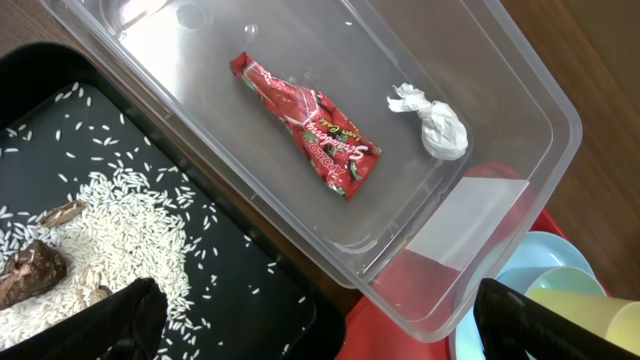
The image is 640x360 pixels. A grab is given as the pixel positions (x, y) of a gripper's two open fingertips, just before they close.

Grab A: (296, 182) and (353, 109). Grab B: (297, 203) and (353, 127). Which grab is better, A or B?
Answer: A

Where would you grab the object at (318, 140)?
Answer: [[279, 149], [330, 89]]

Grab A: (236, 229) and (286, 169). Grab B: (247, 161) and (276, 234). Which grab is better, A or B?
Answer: A

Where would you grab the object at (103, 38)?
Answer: [[181, 154], [218, 123]]

